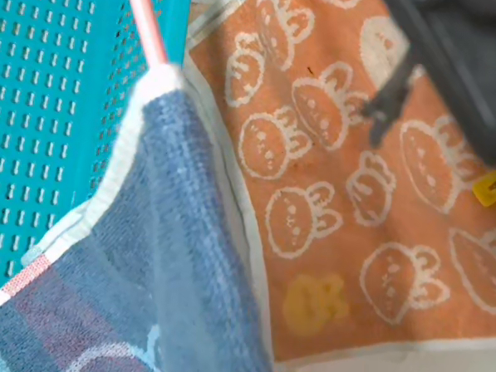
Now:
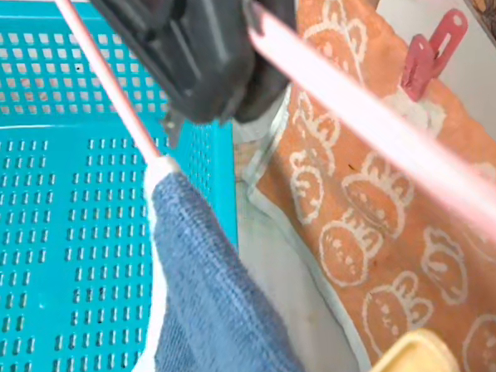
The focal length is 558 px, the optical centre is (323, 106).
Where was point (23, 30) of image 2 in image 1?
out of view
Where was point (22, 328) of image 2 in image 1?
out of view
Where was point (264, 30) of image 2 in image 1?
moved
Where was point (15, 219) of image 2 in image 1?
out of view
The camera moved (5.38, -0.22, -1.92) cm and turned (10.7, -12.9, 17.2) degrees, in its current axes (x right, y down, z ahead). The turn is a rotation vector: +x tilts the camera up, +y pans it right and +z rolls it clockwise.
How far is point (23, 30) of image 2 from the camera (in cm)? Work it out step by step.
Same point in image 1: out of view, so can't triangulate
Depth ≈ 41.6 cm
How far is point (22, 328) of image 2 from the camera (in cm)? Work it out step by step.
Same point in image 1: out of view, so can't triangulate
Depth ≈ 39.3 cm
